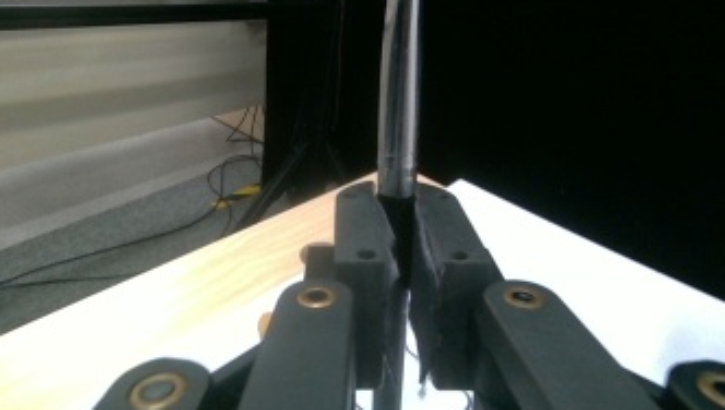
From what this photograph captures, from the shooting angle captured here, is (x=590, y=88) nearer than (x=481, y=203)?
No

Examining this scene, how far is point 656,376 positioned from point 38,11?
98.6cm

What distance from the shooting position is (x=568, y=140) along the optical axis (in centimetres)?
106.9

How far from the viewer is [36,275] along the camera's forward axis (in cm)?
128.6

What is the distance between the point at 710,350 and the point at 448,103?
892 millimetres

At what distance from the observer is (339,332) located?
6.3 centimetres

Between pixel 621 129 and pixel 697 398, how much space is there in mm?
1079

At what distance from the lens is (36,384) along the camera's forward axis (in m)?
0.313

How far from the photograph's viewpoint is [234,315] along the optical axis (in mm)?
366

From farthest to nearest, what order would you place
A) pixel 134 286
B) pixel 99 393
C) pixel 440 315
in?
1. pixel 134 286
2. pixel 99 393
3. pixel 440 315

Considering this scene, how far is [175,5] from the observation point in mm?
955

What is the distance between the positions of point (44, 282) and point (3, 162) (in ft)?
1.116

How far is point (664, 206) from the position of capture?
99.2 centimetres

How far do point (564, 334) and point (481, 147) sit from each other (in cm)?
118.5

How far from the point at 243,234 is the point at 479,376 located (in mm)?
438

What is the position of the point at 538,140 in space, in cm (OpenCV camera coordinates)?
(40.8, -15.1, 111.1)

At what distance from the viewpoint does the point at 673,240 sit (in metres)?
1.004

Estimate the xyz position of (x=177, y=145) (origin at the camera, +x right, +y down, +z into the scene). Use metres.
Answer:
(-0.742, -0.241, 1.871)

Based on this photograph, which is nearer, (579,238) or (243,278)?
(243,278)

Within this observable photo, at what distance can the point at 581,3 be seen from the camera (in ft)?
3.183

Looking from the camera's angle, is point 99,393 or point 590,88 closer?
point 99,393

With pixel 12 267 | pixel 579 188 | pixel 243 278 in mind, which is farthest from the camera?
pixel 12 267

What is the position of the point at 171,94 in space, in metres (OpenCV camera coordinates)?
(-0.627, -0.361, 1.521)
